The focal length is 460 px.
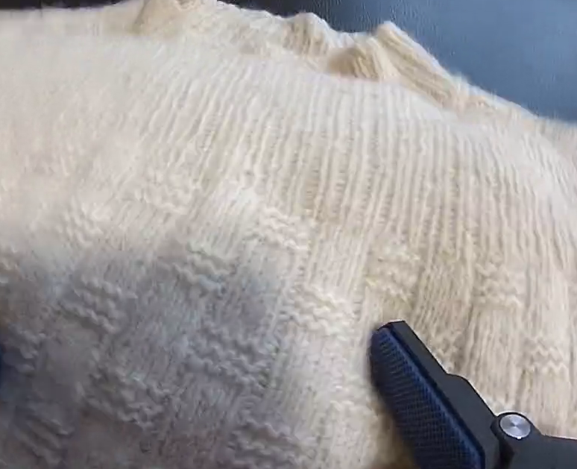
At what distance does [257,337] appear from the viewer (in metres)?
0.131

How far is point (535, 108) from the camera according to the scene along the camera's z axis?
0.222 m

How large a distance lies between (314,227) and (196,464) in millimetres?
80

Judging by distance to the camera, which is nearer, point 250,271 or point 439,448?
point 439,448

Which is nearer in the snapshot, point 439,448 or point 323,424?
point 439,448

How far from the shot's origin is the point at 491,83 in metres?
0.229

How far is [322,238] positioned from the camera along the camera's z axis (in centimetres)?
14.8

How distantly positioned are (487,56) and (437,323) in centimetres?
18.2

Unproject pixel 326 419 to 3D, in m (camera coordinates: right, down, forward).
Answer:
(0.012, 0.051, 0.121)

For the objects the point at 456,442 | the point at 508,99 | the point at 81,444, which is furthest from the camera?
the point at 508,99

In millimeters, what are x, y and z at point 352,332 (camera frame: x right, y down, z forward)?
(19, 29, 134)

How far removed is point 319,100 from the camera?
16.5 cm

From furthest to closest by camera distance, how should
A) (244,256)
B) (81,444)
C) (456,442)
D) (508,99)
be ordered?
1. (508,99)
2. (244,256)
3. (81,444)
4. (456,442)

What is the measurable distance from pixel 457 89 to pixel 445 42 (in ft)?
0.201

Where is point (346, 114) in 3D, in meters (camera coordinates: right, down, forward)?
(0.022, -0.043, 0.163)

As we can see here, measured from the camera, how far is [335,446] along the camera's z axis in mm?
117

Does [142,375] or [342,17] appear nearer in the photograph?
[142,375]

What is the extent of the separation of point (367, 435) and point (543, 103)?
0.205 metres

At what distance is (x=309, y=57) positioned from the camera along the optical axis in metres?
0.202

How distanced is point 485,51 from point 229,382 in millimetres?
233

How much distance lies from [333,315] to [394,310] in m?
0.019

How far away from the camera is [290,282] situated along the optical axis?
14.0cm

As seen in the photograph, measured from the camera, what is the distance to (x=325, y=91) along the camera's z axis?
0.169 metres
